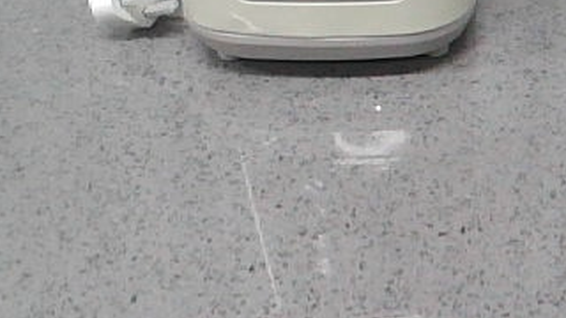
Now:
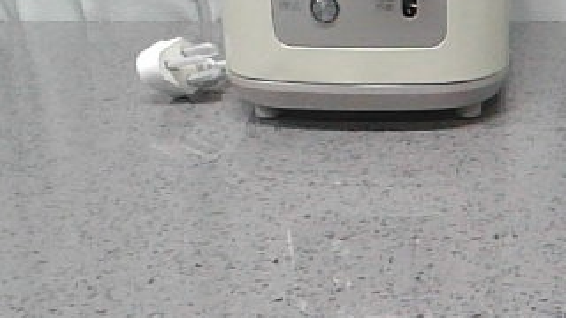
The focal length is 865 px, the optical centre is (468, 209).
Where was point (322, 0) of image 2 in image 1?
out of view
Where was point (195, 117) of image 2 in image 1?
[155, 60]
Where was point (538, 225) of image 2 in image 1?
[503, 214]
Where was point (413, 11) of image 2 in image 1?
out of view
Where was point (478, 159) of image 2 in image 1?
[445, 119]
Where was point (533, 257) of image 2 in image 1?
[497, 258]
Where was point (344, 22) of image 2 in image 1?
out of view
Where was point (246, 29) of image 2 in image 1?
out of view
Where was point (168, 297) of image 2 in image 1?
out of view
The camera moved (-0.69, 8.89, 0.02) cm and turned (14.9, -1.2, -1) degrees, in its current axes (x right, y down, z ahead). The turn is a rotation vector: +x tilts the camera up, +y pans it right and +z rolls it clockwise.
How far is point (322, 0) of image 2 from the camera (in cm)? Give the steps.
Same point in image 1: out of view, so can't triangulate
Depth: about 41.4 cm
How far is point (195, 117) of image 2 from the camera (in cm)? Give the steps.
Same point in image 1: (155, 60)
Lens distortion: small
With the camera's turn undone = (155, 60) rotated by (-14.9, 1.2, 1) degrees = (179, 282)
Shift in y = 282 - 117 = 165 px
Pixels from centre = 282 - 209 = 73 px
Depth = (focal length * move down - pixels from centre * move ahead) / shift = (865 * 8.89 - 73 * 0.02) / 165 = (7689.85 - 1.46) / 165 = 7688.39 / 165 = 46.6 cm
